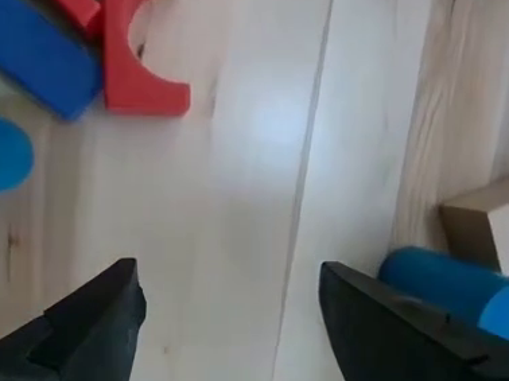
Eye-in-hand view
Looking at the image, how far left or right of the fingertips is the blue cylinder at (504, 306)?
Right 8.9 cm

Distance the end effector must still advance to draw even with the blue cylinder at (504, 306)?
About 2.4 cm

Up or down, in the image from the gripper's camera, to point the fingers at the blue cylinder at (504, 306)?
Down

